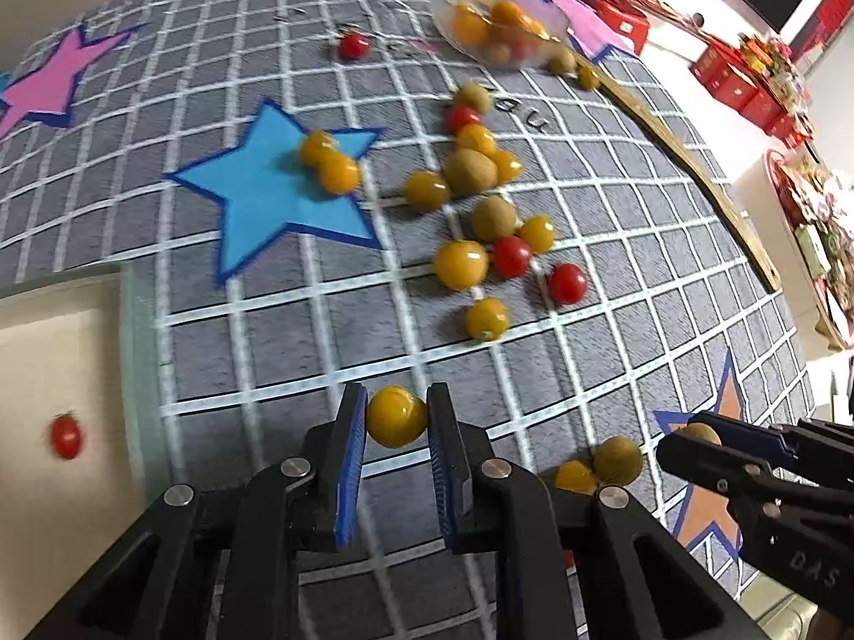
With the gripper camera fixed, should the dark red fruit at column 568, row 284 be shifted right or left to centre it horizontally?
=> left
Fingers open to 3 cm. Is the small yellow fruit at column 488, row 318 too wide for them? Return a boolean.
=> false
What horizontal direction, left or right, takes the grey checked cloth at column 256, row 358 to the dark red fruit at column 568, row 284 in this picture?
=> right
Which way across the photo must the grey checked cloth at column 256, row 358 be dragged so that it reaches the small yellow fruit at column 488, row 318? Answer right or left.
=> right
